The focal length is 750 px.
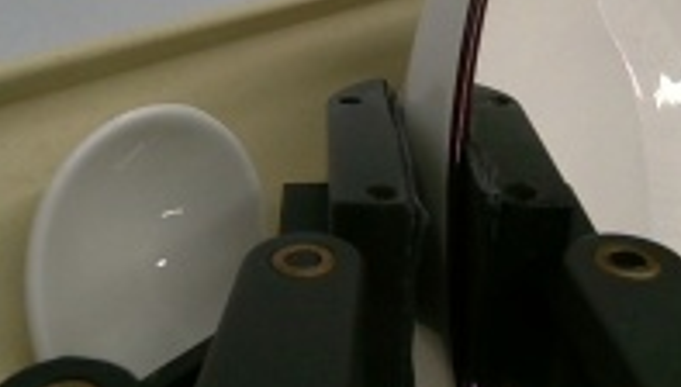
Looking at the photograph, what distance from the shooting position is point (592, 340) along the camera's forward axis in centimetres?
6.8

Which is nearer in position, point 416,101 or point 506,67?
point 416,101

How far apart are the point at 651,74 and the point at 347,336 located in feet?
0.53

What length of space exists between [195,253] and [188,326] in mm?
14

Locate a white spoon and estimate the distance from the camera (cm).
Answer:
(129,229), 13.7 cm

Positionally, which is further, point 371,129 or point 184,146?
point 184,146

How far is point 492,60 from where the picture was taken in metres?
0.15

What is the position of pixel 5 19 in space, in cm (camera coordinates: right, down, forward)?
(-6.1, -3.2, 13.4)

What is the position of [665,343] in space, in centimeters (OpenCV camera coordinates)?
(2.7, 1.3, 6.4)

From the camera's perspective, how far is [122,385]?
6.3cm

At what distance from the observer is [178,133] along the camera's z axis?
0.12 m

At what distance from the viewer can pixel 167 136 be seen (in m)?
0.12

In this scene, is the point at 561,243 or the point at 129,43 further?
the point at 129,43

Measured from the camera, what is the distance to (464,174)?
0.292 feet

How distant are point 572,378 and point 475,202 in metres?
0.02

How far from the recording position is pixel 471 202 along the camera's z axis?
0.280 ft

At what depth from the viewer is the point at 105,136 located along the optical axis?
0.11 meters

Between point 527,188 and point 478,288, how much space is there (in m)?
0.01
